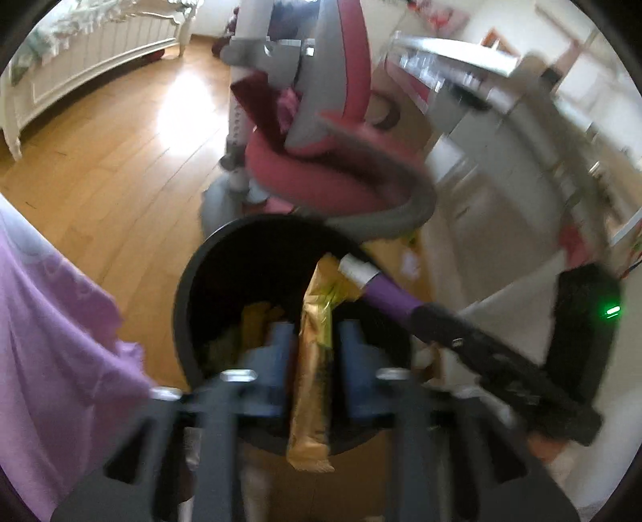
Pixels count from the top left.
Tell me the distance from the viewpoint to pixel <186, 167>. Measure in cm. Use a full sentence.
The camera is separated from pixel <186, 167> by 86.8 cm.
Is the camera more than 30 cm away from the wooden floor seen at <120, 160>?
Yes.
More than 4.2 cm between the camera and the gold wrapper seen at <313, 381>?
Yes.
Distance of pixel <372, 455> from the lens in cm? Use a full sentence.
The range from the camera to pixel <372, 455> is 61.1 cm.
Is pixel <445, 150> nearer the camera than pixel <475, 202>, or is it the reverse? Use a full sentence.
Checking pixel <445, 150> against pixel <475, 202>, the one with less depth is pixel <475, 202>.
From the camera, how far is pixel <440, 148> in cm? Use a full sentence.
Pixel <440, 148> sits 113.4 cm from the camera.
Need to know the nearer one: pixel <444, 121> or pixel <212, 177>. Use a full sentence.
Of pixel <444, 121> and pixel <212, 177>, the shallower in depth is pixel <444, 121>.
